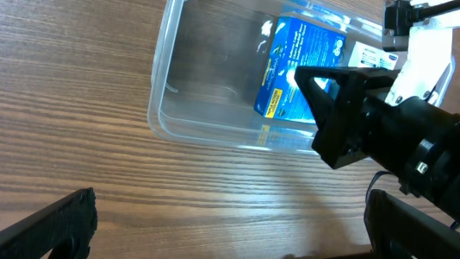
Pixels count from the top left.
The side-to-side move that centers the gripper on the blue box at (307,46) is 3.3 inches to the right.
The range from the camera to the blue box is 12.2 inches.
